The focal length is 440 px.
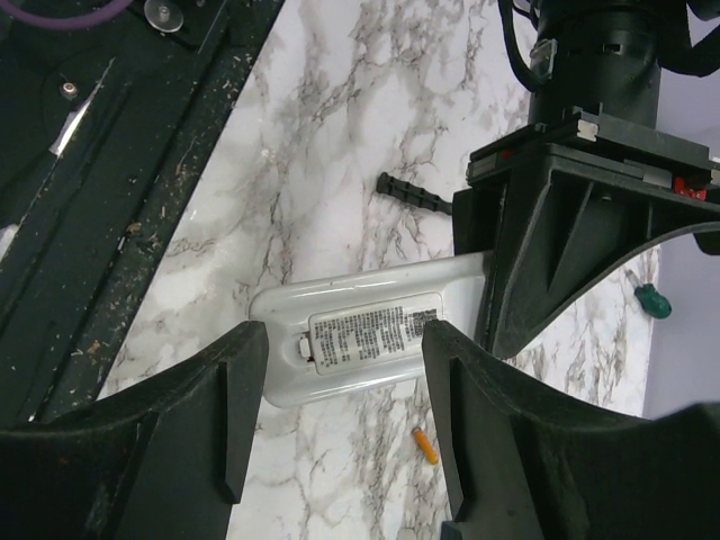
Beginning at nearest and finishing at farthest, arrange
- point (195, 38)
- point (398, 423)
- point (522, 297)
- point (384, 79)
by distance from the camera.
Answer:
point (522, 297) < point (195, 38) < point (398, 423) < point (384, 79)

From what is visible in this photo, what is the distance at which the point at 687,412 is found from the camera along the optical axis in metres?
0.035

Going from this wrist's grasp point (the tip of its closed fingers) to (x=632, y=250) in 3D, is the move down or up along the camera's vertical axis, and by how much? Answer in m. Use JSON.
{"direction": "up", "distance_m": 0.029}

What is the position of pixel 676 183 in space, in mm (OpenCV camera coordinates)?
(137, -39, 191)

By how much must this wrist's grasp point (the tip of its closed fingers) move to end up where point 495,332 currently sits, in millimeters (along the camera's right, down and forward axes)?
(60, 5, 30)

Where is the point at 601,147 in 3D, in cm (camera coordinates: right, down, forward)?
(9.5, -5.0, 17.5)

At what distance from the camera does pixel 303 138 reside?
1.385ft

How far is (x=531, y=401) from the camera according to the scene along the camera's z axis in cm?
7.8

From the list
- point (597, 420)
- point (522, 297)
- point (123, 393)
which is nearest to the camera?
point (597, 420)

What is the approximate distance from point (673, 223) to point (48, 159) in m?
0.388

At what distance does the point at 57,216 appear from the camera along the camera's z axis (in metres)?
0.317

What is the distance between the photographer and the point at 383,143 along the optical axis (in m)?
0.469

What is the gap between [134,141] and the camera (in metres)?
0.348

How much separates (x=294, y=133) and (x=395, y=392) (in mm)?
273

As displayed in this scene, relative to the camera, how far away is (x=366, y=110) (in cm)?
46.2

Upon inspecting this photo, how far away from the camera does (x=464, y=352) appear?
10.7 cm

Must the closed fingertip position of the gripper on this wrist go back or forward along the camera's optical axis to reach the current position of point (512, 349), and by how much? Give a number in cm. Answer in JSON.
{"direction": "forward", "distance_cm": 3.3}

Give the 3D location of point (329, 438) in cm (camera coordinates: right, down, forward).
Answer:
(-3.1, 15.3, 40.8)

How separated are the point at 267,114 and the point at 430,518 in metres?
0.434

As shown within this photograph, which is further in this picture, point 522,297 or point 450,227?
point 450,227

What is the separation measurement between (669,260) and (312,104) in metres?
0.667

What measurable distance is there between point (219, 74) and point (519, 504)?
429mm

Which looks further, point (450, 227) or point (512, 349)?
point (450, 227)

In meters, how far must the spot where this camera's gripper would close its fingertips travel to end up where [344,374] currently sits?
0.032

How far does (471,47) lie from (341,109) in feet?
0.737

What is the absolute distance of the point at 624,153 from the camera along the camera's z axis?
7.01 inches

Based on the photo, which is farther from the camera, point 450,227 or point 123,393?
point 450,227
